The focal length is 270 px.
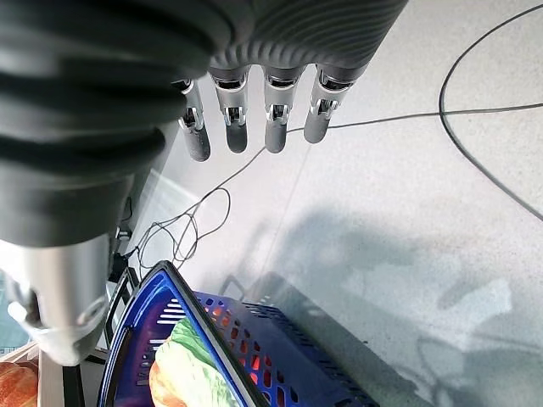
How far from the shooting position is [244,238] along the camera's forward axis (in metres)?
0.934

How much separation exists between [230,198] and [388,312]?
2.188ft

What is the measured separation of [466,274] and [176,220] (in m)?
1.127

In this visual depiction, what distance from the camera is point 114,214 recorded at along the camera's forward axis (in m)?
0.068

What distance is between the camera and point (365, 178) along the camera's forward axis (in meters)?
0.681

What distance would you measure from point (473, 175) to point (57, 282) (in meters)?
0.668

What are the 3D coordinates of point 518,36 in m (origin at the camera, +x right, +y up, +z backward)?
(0.512, 0.348, -0.519)

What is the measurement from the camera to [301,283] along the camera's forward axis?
2.408ft

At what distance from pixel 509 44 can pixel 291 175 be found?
0.553 meters

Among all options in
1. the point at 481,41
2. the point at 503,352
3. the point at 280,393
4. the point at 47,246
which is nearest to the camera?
the point at 47,246

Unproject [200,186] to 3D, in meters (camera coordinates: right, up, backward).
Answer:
(-0.258, 0.136, -1.256)

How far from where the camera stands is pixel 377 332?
0.579 metres

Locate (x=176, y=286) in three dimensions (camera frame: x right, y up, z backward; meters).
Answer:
(-0.123, -0.109, -0.418)

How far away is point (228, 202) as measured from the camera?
1.052m

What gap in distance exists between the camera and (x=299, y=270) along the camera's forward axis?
0.753 metres

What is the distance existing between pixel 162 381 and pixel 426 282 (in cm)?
51.2

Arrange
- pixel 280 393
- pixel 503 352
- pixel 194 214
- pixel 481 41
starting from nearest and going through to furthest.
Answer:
pixel 280 393 < pixel 503 352 < pixel 481 41 < pixel 194 214

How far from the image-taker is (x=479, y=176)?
524mm

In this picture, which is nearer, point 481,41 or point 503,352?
point 503,352

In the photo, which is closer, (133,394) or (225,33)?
(225,33)

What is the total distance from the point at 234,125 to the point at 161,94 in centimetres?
11.0

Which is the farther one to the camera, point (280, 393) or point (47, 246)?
point (280, 393)

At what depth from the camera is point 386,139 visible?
2.197ft
